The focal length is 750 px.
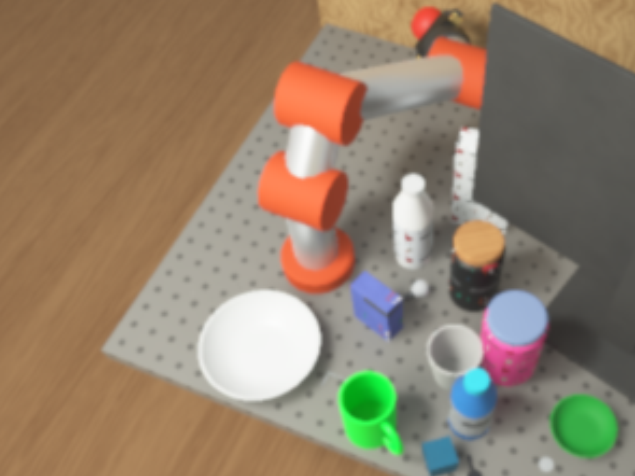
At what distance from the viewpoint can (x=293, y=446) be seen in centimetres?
194.9

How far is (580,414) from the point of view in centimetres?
98.5

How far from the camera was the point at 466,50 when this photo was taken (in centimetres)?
107.6

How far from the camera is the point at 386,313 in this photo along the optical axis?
39.85 inches

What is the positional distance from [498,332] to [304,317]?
0.979 ft

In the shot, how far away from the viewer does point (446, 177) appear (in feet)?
4.07

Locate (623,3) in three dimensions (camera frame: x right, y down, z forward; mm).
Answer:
(468, -359, 1131)

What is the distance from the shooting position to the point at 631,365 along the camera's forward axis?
39.73 inches

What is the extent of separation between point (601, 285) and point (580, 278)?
0.03 m

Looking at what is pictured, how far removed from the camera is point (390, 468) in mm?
982

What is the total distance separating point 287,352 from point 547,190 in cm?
43.2

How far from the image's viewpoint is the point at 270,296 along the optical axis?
3.654ft

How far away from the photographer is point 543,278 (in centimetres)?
111.4

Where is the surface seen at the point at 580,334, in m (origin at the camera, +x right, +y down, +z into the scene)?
(0.378, 0.140, 1.044)

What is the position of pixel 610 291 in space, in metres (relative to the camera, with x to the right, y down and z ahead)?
(0.435, 0.080, 1.077)
